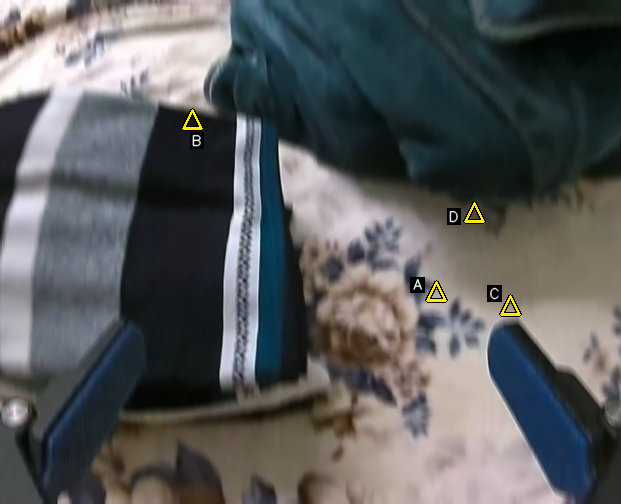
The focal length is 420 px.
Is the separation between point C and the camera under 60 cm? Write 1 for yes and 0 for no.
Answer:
1
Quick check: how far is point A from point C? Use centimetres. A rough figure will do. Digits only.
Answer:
9
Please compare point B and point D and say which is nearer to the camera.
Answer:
point B
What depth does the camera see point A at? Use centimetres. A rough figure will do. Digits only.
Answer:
41
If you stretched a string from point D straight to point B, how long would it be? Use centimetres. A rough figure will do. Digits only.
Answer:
33
